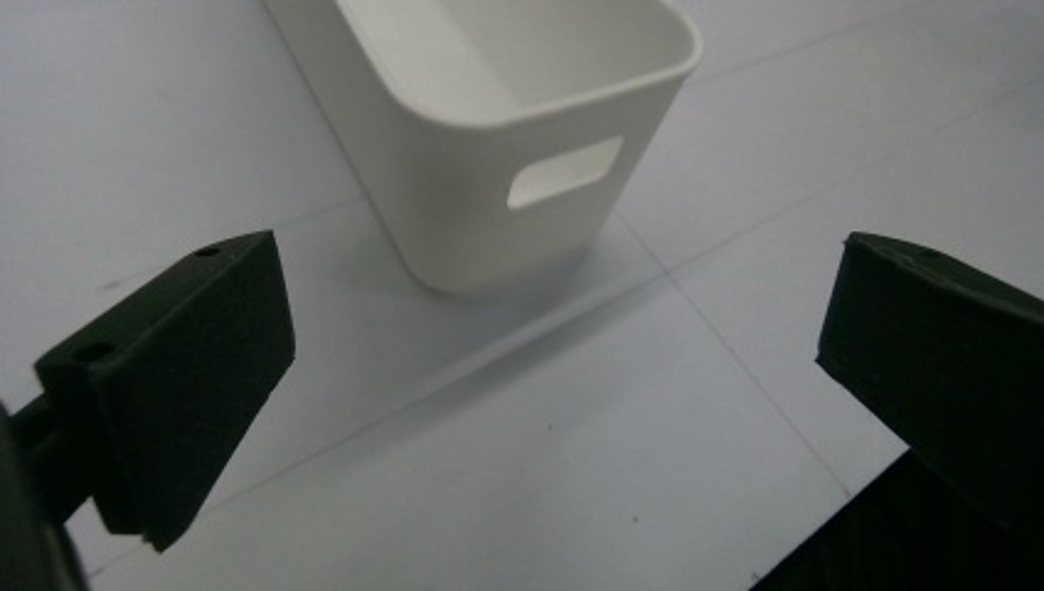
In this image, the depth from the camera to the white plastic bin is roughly 13 centimetres.
